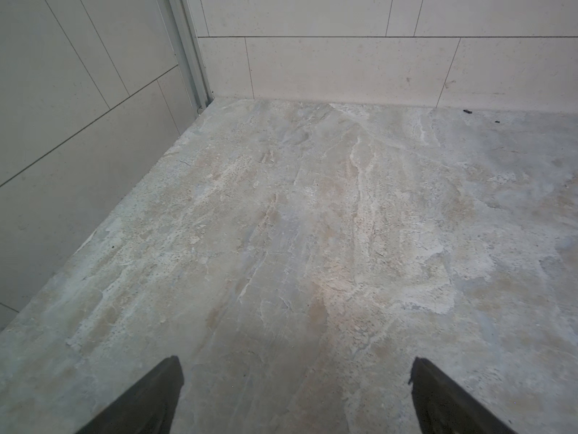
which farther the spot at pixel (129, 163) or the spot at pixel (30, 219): spot at pixel (129, 163)
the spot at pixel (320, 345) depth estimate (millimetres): 154
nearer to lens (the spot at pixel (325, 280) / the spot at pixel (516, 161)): spot at pixel (325, 280)
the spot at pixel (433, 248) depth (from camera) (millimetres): 193
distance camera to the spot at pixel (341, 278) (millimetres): 183
